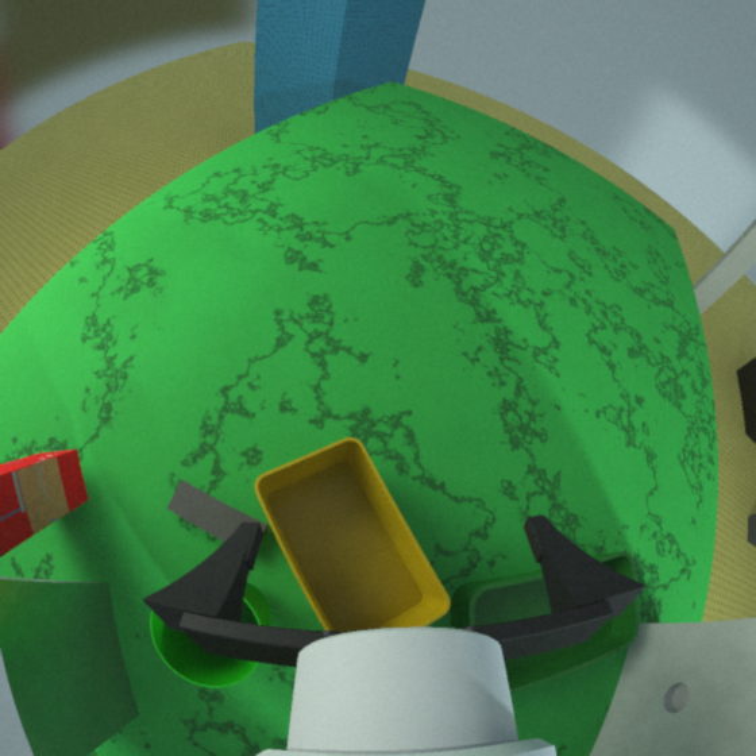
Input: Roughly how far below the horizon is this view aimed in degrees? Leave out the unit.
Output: 60
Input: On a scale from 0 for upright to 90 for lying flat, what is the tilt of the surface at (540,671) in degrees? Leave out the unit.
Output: 3
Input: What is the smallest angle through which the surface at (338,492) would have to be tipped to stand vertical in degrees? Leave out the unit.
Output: 90
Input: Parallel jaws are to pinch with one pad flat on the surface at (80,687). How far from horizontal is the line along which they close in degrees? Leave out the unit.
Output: 0
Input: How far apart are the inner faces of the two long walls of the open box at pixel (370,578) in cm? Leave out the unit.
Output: 6.2
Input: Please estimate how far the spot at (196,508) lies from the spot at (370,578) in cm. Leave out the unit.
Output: 12.1
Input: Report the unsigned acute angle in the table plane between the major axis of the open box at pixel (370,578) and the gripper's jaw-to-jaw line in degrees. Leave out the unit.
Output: 62
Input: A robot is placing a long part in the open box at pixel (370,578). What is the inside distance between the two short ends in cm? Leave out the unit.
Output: 11.1
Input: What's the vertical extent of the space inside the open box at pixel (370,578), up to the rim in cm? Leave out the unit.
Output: 4.6
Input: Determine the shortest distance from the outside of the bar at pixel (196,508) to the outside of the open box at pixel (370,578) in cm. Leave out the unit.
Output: 0.4
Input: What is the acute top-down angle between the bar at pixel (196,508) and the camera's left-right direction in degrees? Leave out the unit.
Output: 20
